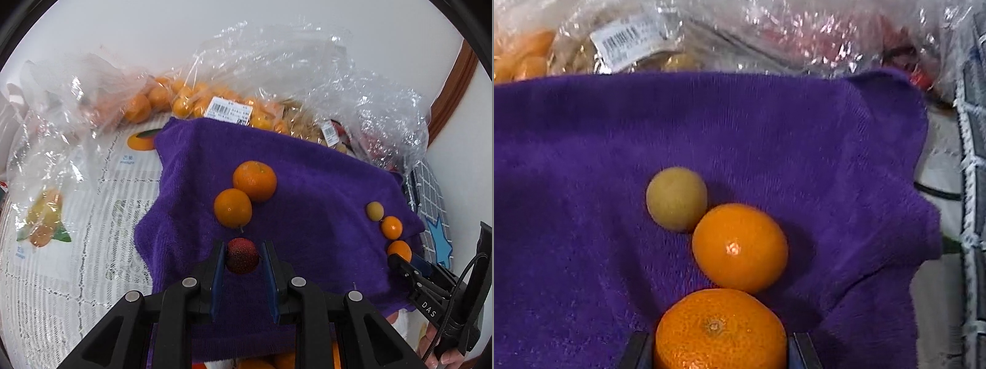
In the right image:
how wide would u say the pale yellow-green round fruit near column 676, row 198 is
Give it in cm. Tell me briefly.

Just about 2.6 centimetres.

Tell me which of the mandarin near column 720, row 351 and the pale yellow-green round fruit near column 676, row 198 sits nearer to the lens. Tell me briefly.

Going with the mandarin.

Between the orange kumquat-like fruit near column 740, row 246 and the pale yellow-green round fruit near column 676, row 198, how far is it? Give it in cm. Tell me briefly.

Around 3.8 centimetres, point to point.

